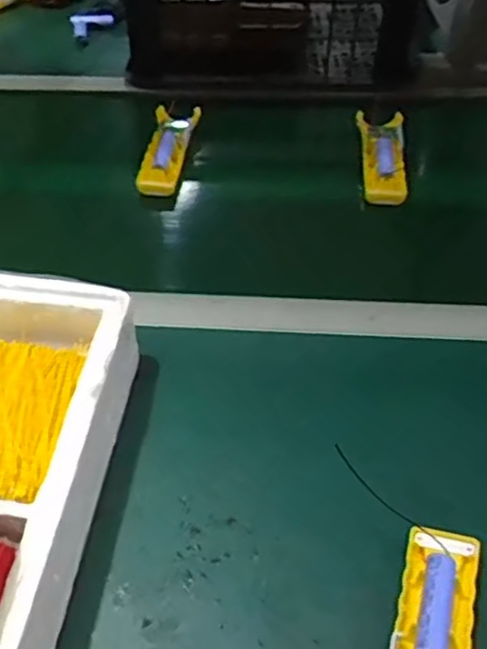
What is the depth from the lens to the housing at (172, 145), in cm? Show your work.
Edges: (194, 107), (168, 197)
Physical span parallel to the image plane: about 11.5 cm
Span in pixels = sqrt((194 - 168)^2 + (197 - 107)^2) = 94 px
Focal length: about 660 px
Depth = focal length * physical span / span in pixels = 660 * 11.5 / 94 = 80.7 cm
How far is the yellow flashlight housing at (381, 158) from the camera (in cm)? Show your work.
Edges: (396, 112), (401, 204)
Physical span parallel to the image plane: about 11.0 cm
Span in pixels = sqrt((401 - 396)^2 + (204 - 112)^2) = 92 px
Depth = focal length * physical span / span in pixels = 660 * 11.0 / 92 = 78.9 cm
